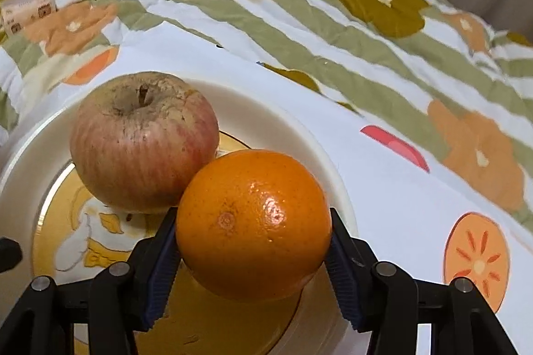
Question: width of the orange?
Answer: 53 mm

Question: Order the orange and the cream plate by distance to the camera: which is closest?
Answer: The orange

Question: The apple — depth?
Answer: 101 mm

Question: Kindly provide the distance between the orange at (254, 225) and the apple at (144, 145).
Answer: 51 mm

